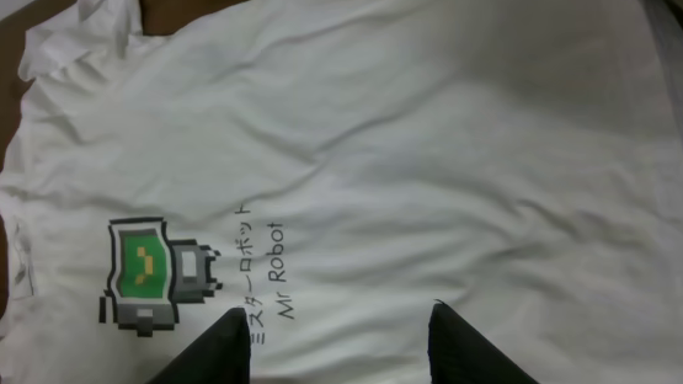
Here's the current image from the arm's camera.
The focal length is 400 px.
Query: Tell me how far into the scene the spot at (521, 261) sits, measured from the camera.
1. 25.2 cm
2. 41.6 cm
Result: 1. 25.2 cm
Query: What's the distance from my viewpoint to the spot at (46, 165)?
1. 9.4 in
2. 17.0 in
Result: 2. 17.0 in
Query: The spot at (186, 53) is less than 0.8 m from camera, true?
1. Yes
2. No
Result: 1. Yes
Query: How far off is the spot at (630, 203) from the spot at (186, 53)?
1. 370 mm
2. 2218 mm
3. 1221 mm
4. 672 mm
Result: 1. 370 mm
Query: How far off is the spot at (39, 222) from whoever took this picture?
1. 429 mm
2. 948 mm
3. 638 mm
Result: 1. 429 mm
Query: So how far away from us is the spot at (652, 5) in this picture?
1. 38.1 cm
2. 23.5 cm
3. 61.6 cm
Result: 2. 23.5 cm
